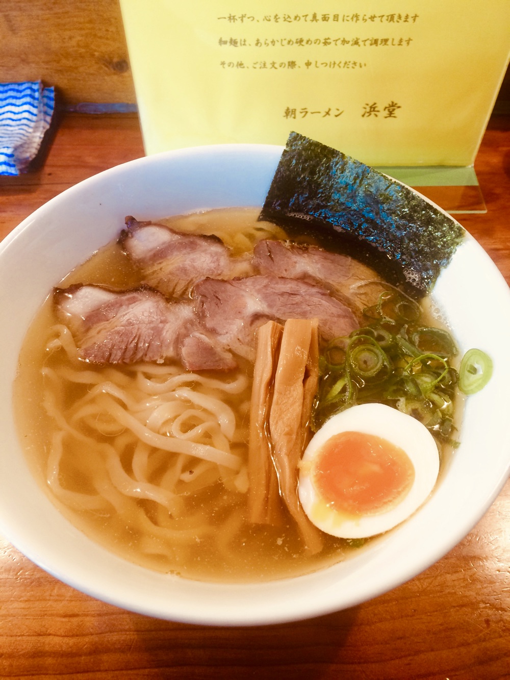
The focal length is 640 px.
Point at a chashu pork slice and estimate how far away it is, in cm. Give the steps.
Position in the image: (136, 328)
Edge pixels: (55, 304), (234, 360)
Apparent size = √((234 − 55)² + (360 − 304)²) = 188 px
True size ≈ 7.8 cm
Depth = focal length × true size ÷ apparent size = 640 × 7.8 ÷ 188 = 26.6 cm
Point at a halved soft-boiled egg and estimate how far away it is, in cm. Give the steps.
Position in the image: (366, 471)
Edge pixels: (307, 514), (426, 428)
Apparent size = √((426 − 307)² + (514 − 428)²) = 147 px
True size ≈ 5.1 cm
Depth = focal length × true size ÷ apparent size = 640 × 5.1 ÷ 147 = 22.2 cm
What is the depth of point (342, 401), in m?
0.240
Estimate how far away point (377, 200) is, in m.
0.267
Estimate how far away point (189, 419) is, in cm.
24.9
